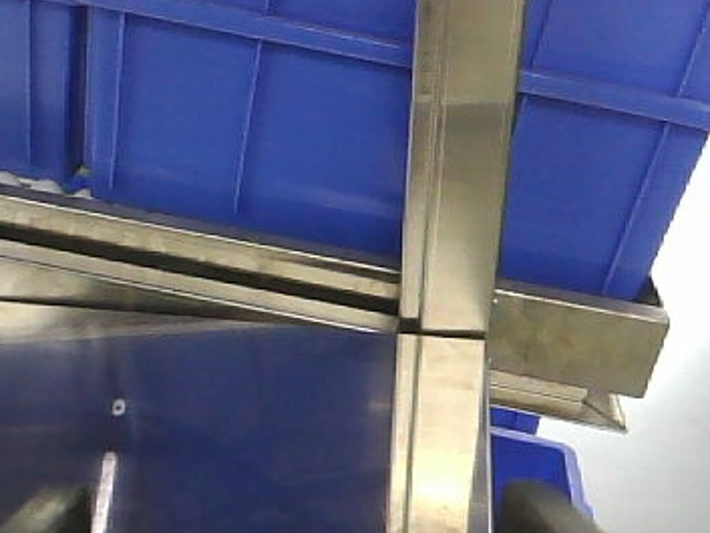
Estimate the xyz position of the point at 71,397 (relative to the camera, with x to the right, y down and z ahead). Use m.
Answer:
(-0.175, 0.081, 0.603)

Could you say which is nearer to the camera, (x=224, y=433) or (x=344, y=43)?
(x=224, y=433)

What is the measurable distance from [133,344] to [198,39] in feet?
0.749

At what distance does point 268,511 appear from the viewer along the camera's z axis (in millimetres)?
513

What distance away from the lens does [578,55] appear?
707 mm

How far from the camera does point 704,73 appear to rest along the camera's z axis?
2.313 ft

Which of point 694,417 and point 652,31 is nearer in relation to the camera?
point 652,31

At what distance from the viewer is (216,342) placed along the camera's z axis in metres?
0.670

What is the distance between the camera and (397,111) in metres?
0.730

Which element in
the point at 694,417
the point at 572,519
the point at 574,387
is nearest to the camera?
the point at 572,519

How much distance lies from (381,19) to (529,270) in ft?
0.732

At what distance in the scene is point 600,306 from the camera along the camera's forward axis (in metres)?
0.743

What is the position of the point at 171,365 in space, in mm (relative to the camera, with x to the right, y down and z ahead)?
(-120, 65, 644)

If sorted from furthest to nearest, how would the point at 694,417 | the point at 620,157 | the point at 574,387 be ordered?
the point at 694,417, the point at 574,387, the point at 620,157

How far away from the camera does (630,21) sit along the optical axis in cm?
69.4

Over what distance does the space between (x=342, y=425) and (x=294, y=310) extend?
15.1 centimetres

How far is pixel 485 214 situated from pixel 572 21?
0.493 feet

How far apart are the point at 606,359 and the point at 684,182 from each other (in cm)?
13.9

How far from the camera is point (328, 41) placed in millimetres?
698

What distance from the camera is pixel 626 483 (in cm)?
186.7

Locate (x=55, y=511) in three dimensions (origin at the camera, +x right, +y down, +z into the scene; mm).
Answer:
(-34, 28, 110)

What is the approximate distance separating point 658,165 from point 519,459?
2.031 ft
